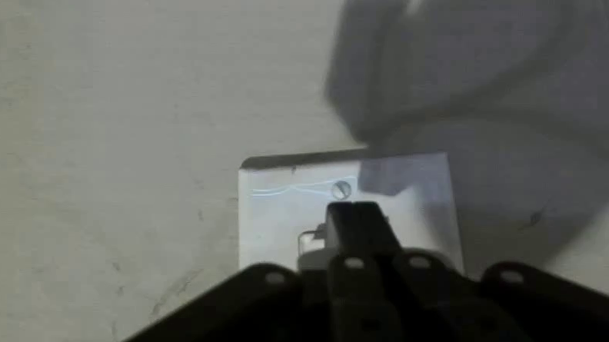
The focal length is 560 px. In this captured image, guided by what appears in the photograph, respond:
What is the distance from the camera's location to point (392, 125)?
22.7 centimetres

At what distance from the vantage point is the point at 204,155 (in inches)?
9.31

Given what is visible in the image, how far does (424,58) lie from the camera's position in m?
0.233

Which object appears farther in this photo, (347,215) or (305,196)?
(305,196)

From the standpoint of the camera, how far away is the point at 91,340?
216 mm

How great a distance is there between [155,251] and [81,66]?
95mm

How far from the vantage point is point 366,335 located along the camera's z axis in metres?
0.098

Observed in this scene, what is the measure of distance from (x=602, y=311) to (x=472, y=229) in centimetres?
9.9

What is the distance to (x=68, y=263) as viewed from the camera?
0.227 meters

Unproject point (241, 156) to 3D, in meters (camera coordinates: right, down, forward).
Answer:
(-0.026, -0.006, 0.234)

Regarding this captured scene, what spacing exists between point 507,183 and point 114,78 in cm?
17.0

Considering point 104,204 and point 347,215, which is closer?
point 347,215

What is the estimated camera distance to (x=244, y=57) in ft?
0.805

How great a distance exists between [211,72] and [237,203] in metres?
0.060

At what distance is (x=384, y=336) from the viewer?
0.098 metres

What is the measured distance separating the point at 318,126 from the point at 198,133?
0.170ft

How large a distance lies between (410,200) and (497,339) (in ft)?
0.395

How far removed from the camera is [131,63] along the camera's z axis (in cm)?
25.0

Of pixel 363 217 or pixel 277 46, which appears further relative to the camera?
pixel 277 46

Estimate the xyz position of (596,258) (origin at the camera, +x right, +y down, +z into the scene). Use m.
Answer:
(0.102, 0.031, 0.207)

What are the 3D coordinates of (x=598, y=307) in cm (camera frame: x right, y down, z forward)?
(5.8, 2.7, 11.6)
